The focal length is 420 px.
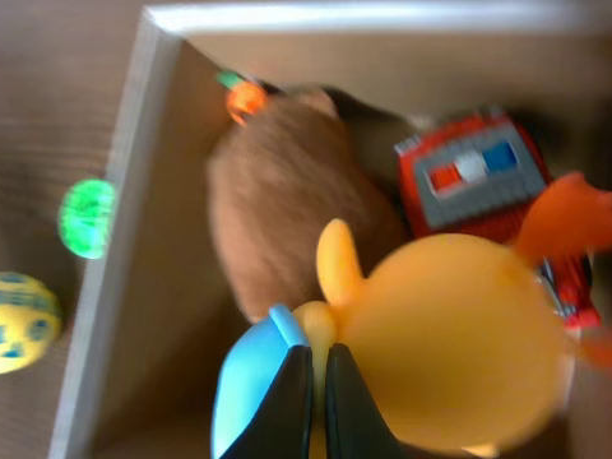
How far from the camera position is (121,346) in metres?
0.17

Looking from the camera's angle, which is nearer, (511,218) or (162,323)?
(511,218)

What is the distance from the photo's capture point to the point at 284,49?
0.16 m

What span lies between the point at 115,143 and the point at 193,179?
0.15m

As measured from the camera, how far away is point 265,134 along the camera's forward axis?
16.2cm

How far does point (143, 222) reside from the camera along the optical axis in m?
0.17

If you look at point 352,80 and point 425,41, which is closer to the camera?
point 425,41

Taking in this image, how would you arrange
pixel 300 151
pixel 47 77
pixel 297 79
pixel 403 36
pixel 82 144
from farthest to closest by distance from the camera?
pixel 47 77 → pixel 82 144 → pixel 297 79 → pixel 300 151 → pixel 403 36

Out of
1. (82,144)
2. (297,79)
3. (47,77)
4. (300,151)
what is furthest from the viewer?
(47,77)

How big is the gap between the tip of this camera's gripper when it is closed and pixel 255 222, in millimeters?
71

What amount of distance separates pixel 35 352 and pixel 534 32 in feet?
1.05

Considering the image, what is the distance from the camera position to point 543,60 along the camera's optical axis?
0.13m

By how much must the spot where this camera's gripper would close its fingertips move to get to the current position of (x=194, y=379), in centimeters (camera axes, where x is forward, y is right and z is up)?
(12.3, -6.0, -4.4)

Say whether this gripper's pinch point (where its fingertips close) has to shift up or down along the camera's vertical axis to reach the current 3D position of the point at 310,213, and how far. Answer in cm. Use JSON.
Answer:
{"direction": "up", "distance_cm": 4.0}

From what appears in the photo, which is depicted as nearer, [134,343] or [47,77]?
[134,343]

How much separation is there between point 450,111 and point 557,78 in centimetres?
5.2

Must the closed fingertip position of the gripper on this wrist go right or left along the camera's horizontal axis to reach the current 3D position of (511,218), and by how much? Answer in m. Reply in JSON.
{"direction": "right", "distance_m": 0.067}

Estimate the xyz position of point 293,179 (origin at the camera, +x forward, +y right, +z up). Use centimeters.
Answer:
(15.3, -0.4, 1.9)

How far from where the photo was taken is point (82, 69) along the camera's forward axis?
0.32 meters

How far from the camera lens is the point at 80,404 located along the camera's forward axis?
159mm

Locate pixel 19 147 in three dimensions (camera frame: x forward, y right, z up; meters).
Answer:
(0.344, -0.236, 0.068)

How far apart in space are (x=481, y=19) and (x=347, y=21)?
0.136ft

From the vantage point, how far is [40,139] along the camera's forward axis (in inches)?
13.19

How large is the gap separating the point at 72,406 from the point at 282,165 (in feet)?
0.40

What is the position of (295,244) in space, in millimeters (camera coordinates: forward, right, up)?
(148, -4, -5)

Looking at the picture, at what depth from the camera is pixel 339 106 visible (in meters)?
0.21

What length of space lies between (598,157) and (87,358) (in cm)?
22.6
